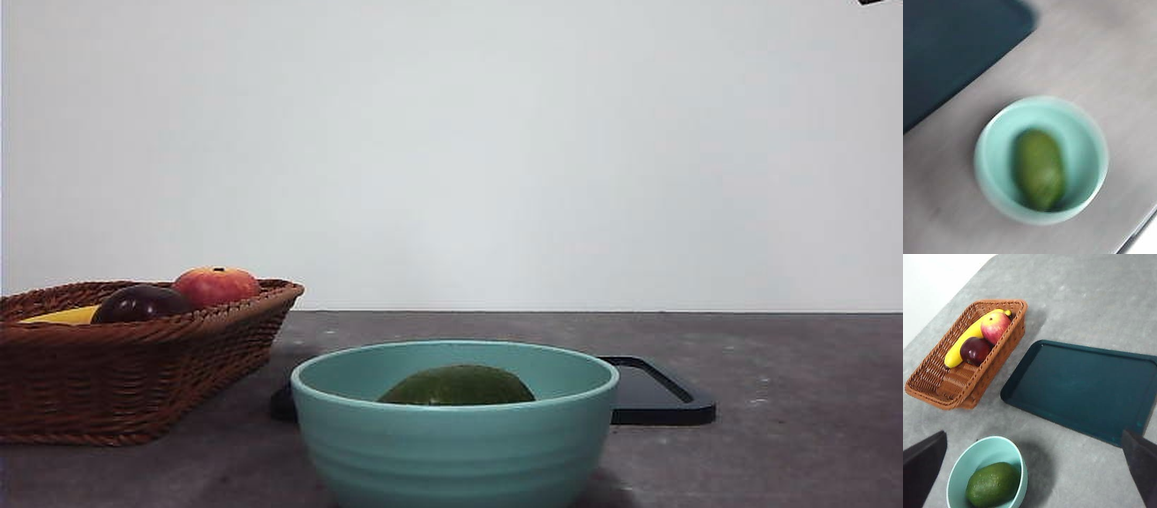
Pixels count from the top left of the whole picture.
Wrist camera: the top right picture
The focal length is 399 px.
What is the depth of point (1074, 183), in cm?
39.9
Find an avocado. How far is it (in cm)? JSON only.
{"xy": [1039, 168], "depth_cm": 37.9}
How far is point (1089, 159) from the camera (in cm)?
39.9
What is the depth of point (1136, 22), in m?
0.524
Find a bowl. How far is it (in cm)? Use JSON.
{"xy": [990, 181], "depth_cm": 37.2}
